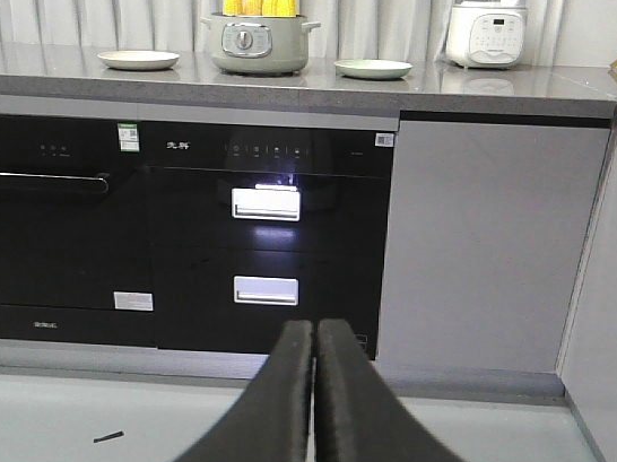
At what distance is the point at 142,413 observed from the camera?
1.47 meters

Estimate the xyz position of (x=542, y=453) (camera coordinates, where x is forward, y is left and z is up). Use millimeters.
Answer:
(1354, -559, -532)

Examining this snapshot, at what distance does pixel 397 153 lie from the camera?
50.20 inches

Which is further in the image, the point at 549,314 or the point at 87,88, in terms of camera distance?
the point at 549,314

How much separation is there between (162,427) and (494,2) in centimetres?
143.6

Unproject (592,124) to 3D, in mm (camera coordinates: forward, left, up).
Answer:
(1210, -613, 230)

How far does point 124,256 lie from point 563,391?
47.43 inches

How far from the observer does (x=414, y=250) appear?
4.500 feet

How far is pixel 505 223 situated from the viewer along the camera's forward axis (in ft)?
4.33

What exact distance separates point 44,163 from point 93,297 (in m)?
0.37

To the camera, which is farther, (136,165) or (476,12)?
(476,12)

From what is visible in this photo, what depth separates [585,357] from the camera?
1.31 meters

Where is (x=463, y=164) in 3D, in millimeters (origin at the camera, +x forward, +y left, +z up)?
(1272, -352, 151)

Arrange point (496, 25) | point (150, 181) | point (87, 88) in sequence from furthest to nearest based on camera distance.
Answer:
point (496, 25) → point (150, 181) → point (87, 88)

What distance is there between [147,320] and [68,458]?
36.5 cm

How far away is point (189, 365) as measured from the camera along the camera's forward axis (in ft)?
5.16

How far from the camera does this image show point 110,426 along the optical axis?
1.43 m

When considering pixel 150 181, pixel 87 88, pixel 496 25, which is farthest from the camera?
pixel 496 25

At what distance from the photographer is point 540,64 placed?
1752mm

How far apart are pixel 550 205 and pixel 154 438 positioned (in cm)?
109.4

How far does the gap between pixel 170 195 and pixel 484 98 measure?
2.479 feet

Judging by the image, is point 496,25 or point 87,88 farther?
point 496,25

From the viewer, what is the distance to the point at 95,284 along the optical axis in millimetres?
1474
